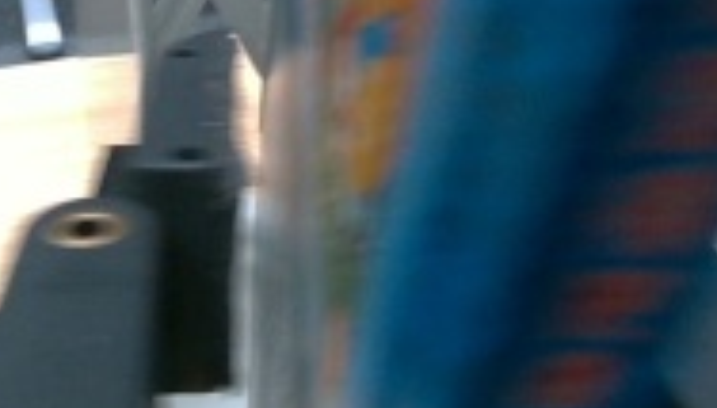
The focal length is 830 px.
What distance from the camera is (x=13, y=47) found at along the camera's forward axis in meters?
1.548

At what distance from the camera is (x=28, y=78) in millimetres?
347

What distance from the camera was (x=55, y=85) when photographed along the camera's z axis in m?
0.345

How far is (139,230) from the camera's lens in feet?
0.246

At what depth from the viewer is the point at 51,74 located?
0.351 metres

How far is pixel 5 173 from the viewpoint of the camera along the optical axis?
11.76 inches

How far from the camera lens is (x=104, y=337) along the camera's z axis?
0.063 m
